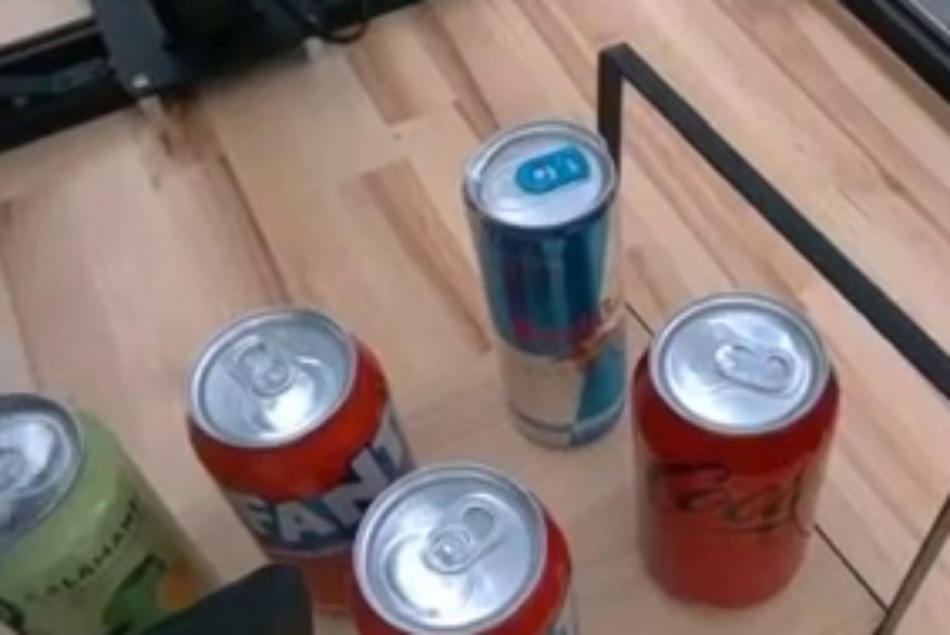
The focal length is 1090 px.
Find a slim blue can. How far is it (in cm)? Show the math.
Pixel: (542, 176)
Opposite edges: (483, 288), (614, 280)
Size in the image = √((614 - 483)² + (288 - 280)²) = 131 px
Physical size ≈ 4.7 cm
Depth = focal length · physical size / size in the image = 1090 · 4.7 / 131 = 39.1 cm
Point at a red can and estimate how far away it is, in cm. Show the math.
Pixel: (733, 377)
Opposite edges: (639, 450), (827, 450)
Size in the image = 827 - 639 = 188 px
Physical size ≈ 5.8 cm
Depth = focal length · physical size / size in the image = 1090 · 5.8 / 188 = 33.6 cm
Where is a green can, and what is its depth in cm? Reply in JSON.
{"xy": [48, 529], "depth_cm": 32.6}
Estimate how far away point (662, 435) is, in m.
0.340
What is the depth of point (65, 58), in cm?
70.3
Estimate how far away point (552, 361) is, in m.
0.417
